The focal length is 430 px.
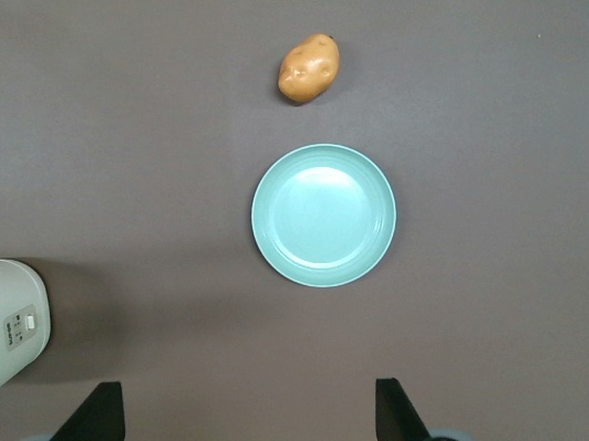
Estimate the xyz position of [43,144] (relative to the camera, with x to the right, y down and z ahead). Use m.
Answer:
(-0.355, -0.108, 0.591)

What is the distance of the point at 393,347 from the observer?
2.079 feet

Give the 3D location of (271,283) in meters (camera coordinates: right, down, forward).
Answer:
(-0.033, 0.092, 0.619)

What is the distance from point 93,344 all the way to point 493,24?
2.398 feet

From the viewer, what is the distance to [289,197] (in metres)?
0.599

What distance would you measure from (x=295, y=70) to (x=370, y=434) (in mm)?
542

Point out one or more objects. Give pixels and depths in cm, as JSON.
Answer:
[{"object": "button panel", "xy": [21, 326], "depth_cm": 52.4}]

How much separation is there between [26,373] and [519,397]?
2.455 ft

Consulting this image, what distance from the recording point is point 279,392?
63.5cm

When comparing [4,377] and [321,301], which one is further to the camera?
[321,301]

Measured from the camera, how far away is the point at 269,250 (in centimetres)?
59.7

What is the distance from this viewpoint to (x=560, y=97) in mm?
608

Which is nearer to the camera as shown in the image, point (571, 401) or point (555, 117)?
point (555, 117)

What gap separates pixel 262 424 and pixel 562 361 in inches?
18.20

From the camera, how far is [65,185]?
1.959 feet

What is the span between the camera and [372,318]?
62.9cm

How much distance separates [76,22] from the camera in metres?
0.578

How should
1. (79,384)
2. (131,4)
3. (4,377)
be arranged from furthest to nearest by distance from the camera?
(79,384)
(131,4)
(4,377)
